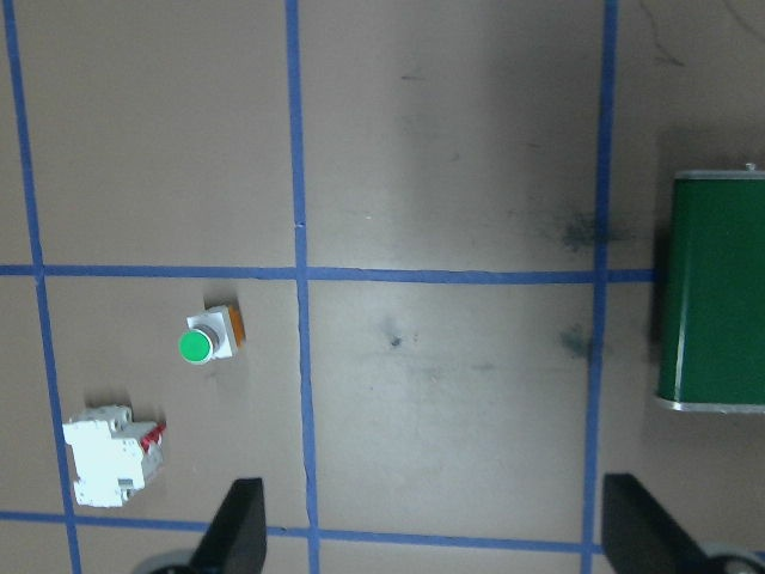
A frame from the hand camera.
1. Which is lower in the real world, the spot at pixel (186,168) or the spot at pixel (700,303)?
The spot at pixel (186,168) is lower.
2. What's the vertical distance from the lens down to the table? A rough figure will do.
It's 0.45 m up.
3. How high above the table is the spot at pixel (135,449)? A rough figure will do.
It's 0.04 m up.
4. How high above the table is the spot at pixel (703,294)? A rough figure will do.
Its height is 0.07 m.
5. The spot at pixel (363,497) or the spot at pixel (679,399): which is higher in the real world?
The spot at pixel (679,399) is higher.
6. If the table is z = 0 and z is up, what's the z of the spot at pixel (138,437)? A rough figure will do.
Its height is 0.03 m.
